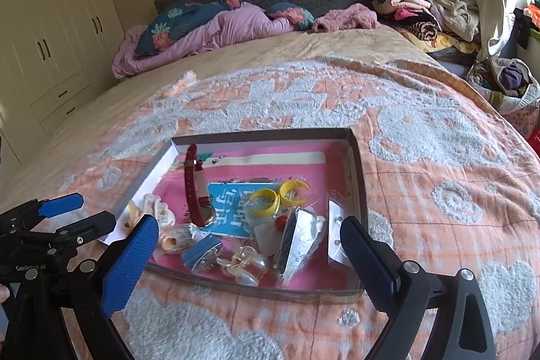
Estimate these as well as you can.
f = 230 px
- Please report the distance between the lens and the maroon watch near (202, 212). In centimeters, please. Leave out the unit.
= 27.5
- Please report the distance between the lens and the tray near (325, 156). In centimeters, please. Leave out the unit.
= 31.6
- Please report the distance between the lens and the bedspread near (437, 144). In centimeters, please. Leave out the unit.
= 27.4
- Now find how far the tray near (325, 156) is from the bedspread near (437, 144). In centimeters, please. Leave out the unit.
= 19.5
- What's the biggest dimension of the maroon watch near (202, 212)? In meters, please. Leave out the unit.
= 0.092
